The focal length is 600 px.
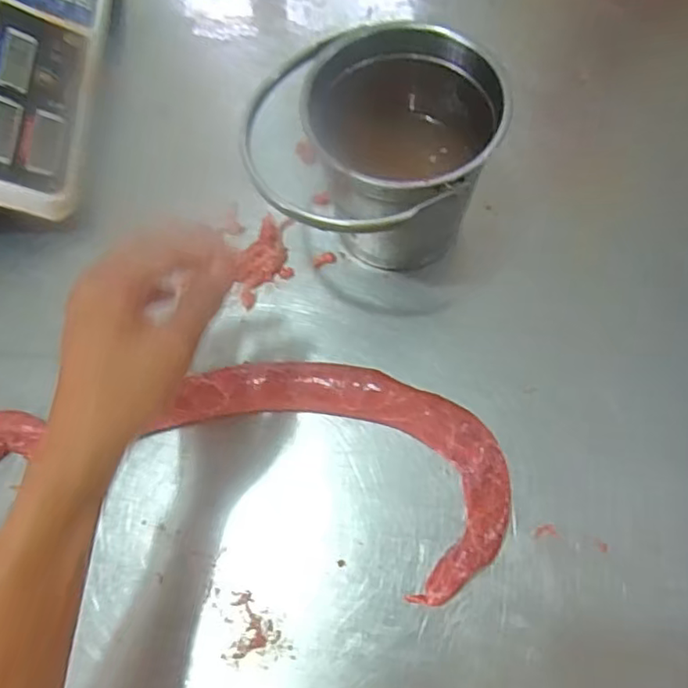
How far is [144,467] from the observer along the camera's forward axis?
0.445m

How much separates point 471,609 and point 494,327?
0.208m

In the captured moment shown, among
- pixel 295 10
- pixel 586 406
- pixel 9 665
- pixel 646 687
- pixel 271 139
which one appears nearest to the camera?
pixel 9 665

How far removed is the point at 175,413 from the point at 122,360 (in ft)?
0.534

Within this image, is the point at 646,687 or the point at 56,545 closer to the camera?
the point at 56,545

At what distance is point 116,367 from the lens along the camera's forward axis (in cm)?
28.9

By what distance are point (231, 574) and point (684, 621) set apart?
30.4 cm

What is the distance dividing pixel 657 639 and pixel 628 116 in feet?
1.513

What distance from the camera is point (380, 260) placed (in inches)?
19.54

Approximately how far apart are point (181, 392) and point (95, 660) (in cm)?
19.0

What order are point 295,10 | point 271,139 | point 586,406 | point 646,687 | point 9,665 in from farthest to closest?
1. point 295,10
2. point 271,139
3. point 586,406
4. point 646,687
5. point 9,665

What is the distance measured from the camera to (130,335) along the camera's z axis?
0.296m

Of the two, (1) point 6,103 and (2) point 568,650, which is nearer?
(2) point 568,650

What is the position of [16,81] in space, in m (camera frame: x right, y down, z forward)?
(-0.278, -0.223, 0.510)

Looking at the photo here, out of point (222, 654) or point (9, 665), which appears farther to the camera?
point (222, 654)

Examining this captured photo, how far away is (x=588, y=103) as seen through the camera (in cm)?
59.2

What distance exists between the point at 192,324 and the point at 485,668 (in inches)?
11.38

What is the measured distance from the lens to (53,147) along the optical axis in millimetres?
511

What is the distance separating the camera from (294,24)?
2.006ft

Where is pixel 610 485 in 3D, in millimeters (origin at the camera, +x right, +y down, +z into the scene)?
(192, 102, 432)

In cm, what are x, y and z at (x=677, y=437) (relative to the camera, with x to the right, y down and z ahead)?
(24.7, 6.9, 44.4)

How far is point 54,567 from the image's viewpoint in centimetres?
27.7

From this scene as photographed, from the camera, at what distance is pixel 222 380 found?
44.7cm
